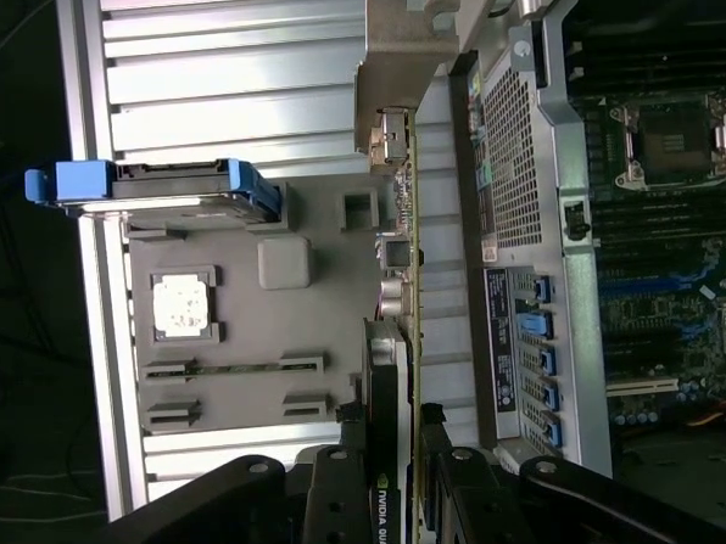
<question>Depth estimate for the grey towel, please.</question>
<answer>grey towel not found</answer>
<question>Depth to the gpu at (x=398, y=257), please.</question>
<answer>6.1 inches</answer>
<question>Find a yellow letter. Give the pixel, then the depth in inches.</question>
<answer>yellow letter not visible</answer>
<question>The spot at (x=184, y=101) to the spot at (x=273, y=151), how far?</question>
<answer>3.5 inches</answer>
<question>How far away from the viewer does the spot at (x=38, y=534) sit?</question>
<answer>50.3 inches</answer>
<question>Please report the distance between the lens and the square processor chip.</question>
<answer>15.4 inches</answer>
